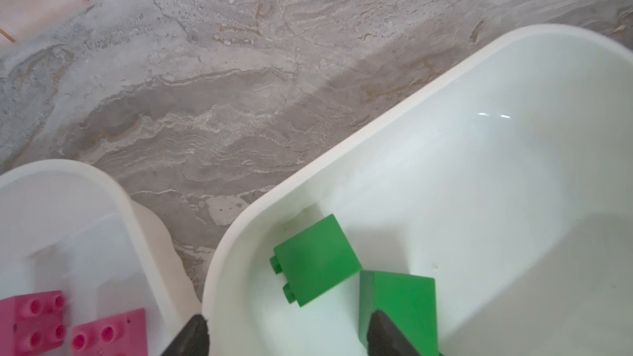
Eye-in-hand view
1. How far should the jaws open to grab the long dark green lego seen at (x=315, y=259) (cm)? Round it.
Somewhere near 4 centimeters.
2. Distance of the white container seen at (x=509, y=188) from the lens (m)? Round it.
Depth: 0.18 meters.
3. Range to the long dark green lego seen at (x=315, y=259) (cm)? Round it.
I'd estimate 15 centimeters.
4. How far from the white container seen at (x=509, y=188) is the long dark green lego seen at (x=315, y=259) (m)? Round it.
Best guess: 0.14 meters.
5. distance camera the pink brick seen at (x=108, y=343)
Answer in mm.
The camera is 148 millimeters from the pink brick seen at (x=108, y=343).
